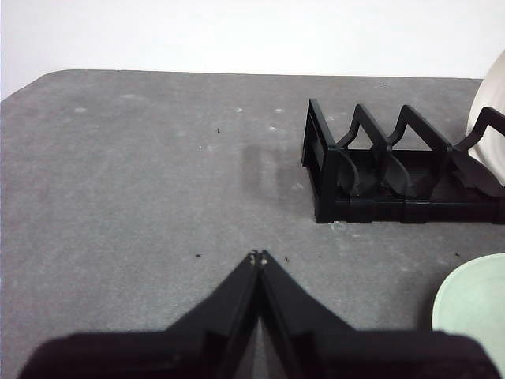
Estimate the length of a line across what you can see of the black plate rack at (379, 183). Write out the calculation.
True size ≈ 18.9 cm
Opposite edges: (302, 161), (477, 161)
Size in the image = 477 − 302 = 175 px
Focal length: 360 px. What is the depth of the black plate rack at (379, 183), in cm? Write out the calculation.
Distance = focal length × true size ÷ size in the image = 360 × 18.9 ÷ 175 = 38.9 cm
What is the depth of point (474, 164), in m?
0.389
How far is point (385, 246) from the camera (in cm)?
31.4
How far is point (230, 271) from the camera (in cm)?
28.5
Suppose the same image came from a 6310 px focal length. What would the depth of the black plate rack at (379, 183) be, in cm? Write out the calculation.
Distance = focal length × true size ÷ size in the image = 6310 × 18.9 ÷ 175 = 681.5 cm
